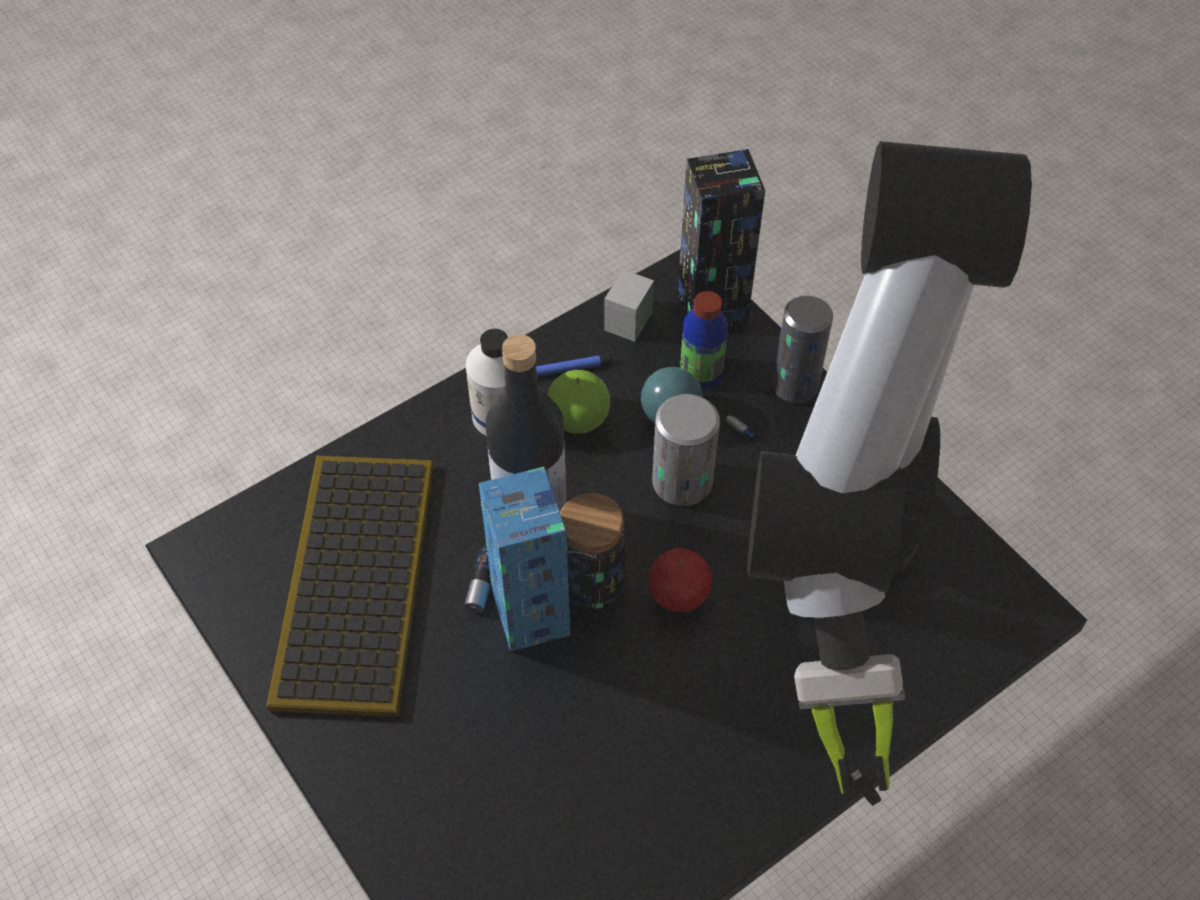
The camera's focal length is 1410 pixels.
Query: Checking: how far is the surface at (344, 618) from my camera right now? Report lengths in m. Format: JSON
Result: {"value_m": 1.44}
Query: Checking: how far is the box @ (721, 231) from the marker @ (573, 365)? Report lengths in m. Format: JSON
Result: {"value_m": 0.23}
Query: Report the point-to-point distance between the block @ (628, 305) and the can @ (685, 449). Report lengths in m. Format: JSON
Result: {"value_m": 0.25}
